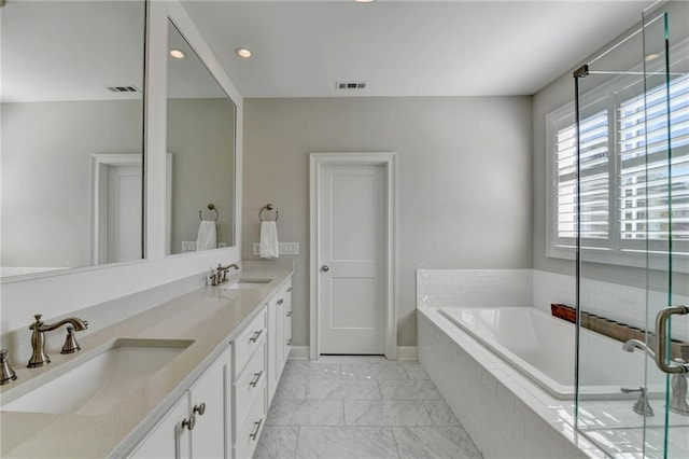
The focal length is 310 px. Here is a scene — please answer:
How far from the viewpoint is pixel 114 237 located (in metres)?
1.40

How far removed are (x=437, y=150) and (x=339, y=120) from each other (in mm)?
1047

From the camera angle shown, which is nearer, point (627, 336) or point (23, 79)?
point (23, 79)

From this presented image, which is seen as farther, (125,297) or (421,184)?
(421,184)

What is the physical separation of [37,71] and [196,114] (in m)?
1.17

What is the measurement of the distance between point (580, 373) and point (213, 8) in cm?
286

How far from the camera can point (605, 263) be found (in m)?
1.56

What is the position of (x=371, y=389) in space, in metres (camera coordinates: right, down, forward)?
(0.23, 1.31, 2.55)

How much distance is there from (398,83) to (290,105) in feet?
3.61

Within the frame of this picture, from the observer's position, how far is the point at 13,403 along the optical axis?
30.0 inches

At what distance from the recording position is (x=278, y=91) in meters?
3.02

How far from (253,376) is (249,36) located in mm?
2208

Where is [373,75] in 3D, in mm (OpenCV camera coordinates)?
(252, -1354, 2734)

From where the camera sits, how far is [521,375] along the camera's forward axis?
5.50 ft

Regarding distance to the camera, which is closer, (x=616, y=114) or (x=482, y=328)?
(x=616, y=114)

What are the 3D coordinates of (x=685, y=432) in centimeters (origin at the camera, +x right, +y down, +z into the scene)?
(126, 75, 115)

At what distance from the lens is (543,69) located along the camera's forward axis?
2646mm

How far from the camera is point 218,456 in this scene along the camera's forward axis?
114 cm

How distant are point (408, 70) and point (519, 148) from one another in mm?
1440

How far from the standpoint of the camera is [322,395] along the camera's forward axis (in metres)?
2.44

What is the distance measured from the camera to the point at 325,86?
115 inches

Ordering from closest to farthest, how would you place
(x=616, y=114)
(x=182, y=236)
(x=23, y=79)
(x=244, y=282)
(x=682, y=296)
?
1. (x=23, y=79)
2. (x=682, y=296)
3. (x=616, y=114)
4. (x=182, y=236)
5. (x=244, y=282)

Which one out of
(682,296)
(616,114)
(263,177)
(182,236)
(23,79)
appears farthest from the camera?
(263,177)
